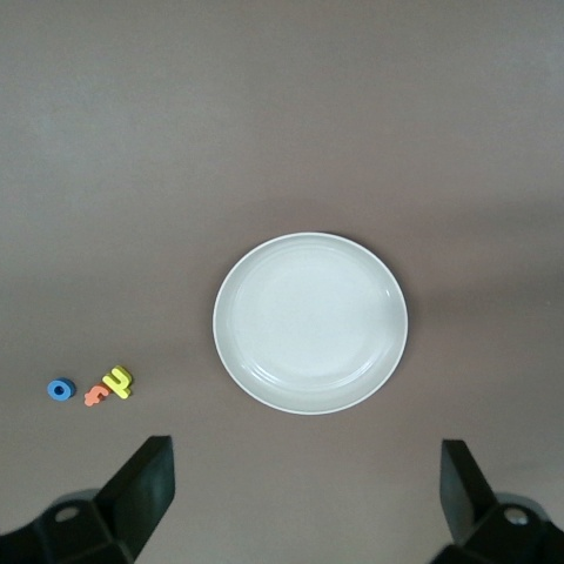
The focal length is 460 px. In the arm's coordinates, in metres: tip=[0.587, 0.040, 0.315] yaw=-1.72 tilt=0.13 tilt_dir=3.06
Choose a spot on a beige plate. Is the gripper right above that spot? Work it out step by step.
Beige plate: pixel (311, 323)
Spot straight below the gripper: (324, 267)
Error right in the image: about -0.014 m
Error up in the image: about -0.061 m
Image right, in the arm's axes = (cos(yaw), sin(yaw)) = (cos(-1.72), sin(-1.72)) = (-0.149, -0.989)
Image up, in the arm's axes = (-sin(yaw), cos(yaw)) = (0.989, -0.149)
Move = error right * image right + error up * image up = -0.014 * (-0.149, -0.989) + (-0.061) * (0.989, -0.149) = (-0.058, 0.023) m
Goal = tip + move = (0.587, 0.040) + (-0.058, 0.023) = (0.529, 0.063) m
Length of the move = sqrt((-0.058)^2 + 0.023^2) = 0.062 m
Lined up (within 0.02 m)? 0.062 >= 0.02, so no
